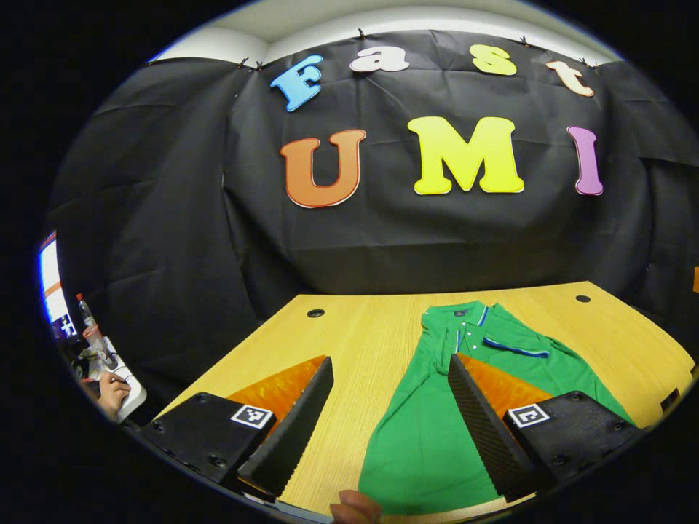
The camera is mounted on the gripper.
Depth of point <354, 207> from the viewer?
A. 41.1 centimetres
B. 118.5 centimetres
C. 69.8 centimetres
C.
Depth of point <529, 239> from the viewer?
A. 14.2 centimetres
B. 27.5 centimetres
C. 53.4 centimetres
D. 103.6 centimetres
C.
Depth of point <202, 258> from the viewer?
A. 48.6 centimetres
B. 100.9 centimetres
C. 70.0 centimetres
C.
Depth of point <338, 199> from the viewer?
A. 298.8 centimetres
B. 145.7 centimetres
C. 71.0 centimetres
C.
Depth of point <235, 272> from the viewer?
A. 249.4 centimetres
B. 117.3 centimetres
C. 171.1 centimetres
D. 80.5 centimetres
D.
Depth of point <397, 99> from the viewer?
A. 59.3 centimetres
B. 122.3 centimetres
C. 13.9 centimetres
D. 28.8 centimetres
A.
